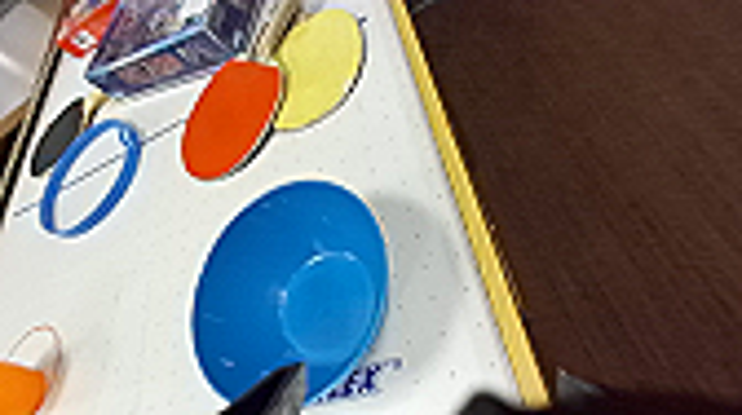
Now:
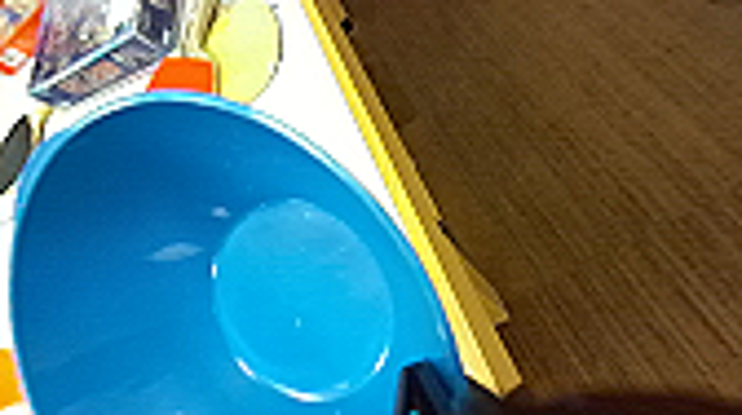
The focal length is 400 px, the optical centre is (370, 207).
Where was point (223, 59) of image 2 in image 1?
[293, 69]
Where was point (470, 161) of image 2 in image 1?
[531, 226]
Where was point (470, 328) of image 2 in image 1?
out of view
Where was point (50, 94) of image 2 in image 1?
[106, 81]
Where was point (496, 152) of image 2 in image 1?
[563, 222]
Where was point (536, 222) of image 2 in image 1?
[601, 311]
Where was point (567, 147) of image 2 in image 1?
[649, 233]
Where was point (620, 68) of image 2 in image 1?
[725, 154]
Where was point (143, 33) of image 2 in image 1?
[212, 28]
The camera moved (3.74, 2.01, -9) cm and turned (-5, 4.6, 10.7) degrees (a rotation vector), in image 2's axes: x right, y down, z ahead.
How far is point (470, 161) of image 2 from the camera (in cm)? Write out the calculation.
Same point in image 1: (531, 226)
Lens distortion: small
Without the rotation = (531, 226) rotated by (5, -4.6, -10.7) degrees = (493, 165)
Parallax in x = 493 - 470 = 23 px
Pixels from centre = 493 - 370 = 123 px
Depth = (focal length · move right - pixels from centre · move ahead) / parallax = (400 · 3.74 - 123 · (-9)) / 23 = (1496 - (-1107)) / 23 = 2603 / 23 = 113.2 cm
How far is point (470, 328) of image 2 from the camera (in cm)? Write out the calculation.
Same point in image 1: out of view, so can't triangulate
Estimated depth ≈ 28.9 cm
